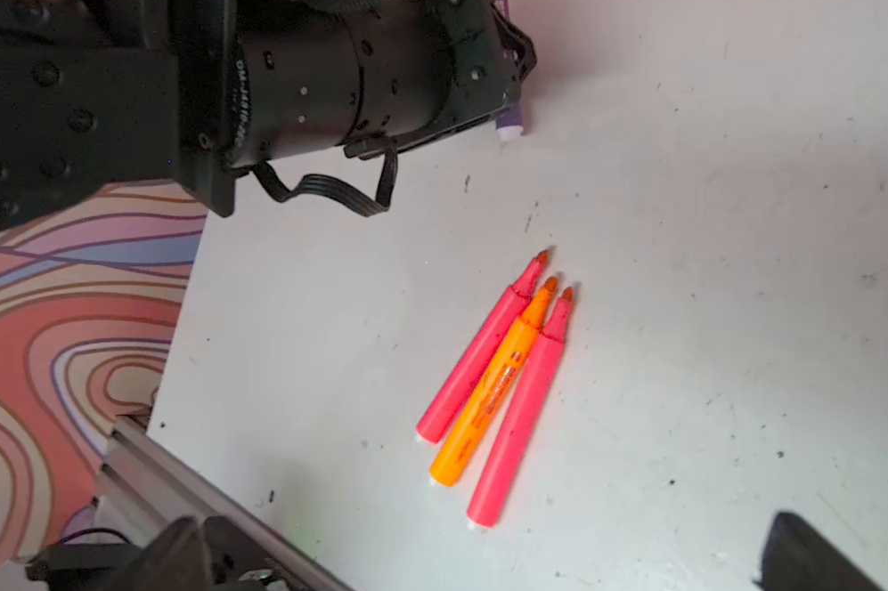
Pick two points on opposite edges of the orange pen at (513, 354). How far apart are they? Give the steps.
Actual span ≈ 11.8 cm
Edges: (439, 483), (557, 280)
Span in the image = sqrt((557 - 439)^2 + (483 - 280)^2) = 235 px
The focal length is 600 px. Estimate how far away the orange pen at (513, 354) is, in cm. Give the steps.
Distance from the camera = focal length * actual span / span in the image = 600 * 11.8 / 235 = 30.1 cm
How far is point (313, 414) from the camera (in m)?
0.410
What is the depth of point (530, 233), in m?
0.337
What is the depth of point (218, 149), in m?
0.198
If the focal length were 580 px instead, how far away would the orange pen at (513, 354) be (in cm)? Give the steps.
Distance from the camera = focal length * actual span / span in the image = 580 * 11.8 / 235 = 29.1 cm
